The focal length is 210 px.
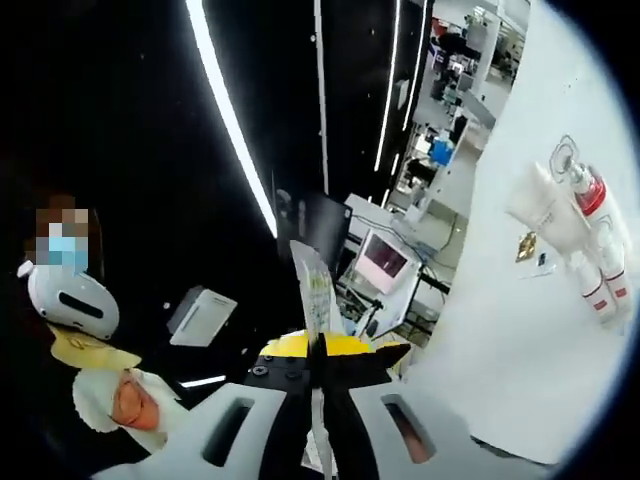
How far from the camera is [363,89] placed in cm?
335.5

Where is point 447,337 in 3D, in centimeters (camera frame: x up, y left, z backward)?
(-25.6, -34.7, -44.2)

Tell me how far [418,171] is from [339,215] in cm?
410.5

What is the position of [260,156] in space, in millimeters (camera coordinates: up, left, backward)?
(1108, 739, -2551)

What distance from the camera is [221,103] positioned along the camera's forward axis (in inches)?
53.73

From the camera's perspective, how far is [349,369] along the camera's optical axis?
0.235 ft

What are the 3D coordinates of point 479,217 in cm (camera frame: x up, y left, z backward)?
(8.9, -61.2, -62.3)

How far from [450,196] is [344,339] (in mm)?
3135

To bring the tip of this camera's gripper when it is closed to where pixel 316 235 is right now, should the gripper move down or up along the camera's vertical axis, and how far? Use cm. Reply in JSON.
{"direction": "up", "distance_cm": 7.9}

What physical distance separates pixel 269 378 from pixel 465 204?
319.7 cm

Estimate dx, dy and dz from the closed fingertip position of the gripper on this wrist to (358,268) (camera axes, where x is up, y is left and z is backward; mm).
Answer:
(-81, -195, -909)

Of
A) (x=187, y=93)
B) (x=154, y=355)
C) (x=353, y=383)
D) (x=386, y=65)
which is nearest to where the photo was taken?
(x=353, y=383)

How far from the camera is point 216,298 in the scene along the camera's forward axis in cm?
256.5

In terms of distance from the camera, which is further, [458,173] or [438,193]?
[438,193]

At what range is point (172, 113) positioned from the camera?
1314mm

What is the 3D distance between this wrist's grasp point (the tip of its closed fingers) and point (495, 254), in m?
0.521

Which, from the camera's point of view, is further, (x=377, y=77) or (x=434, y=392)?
(x=377, y=77)

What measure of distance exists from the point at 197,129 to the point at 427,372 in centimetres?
237.9

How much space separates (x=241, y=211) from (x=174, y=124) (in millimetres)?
1499

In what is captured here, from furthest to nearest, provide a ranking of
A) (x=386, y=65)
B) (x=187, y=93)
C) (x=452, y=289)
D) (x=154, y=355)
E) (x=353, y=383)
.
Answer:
(x=386, y=65) > (x=154, y=355) > (x=187, y=93) > (x=452, y=289) > (x=353, y=383)

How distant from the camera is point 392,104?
4.284 meters

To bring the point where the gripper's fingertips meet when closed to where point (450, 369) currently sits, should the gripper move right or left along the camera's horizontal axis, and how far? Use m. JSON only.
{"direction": "right", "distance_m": 0.281}

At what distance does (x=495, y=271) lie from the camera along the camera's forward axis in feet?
1.203

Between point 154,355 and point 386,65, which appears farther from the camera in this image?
point 386,65

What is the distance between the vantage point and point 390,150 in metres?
5.177

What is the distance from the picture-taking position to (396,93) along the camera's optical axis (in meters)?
4.154

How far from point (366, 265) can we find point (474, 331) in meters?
0.649
